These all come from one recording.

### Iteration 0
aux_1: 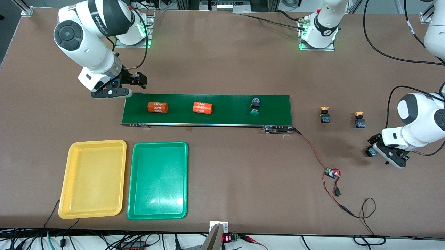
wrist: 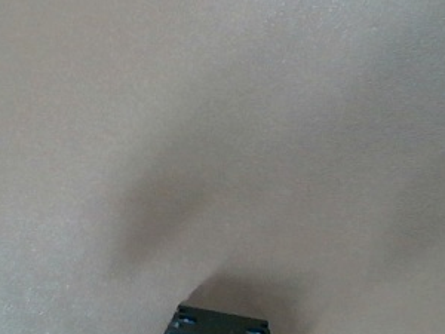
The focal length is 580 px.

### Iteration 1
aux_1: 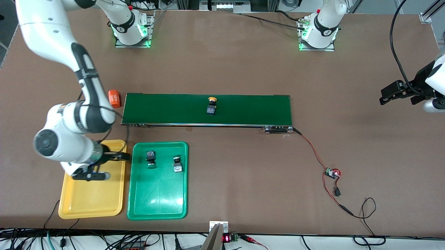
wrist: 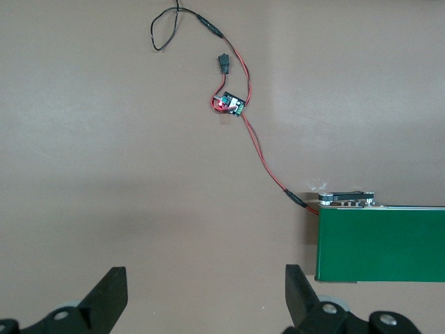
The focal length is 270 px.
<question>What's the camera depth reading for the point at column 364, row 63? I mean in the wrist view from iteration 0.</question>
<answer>19.3 centimetres</answer>
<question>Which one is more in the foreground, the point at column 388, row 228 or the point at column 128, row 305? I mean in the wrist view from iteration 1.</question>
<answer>the point at column 388, row 228</answer>
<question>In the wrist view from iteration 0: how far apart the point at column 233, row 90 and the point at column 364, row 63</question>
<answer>4.4 centimetres</answer>
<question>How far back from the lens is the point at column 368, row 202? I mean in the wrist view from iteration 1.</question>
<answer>55.3 centimetres</answer>
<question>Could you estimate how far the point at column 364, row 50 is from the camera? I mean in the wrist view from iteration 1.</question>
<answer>55.6 centimetres</answer>
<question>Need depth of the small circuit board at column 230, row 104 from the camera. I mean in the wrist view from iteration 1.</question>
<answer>55.9 centimetres</answer>
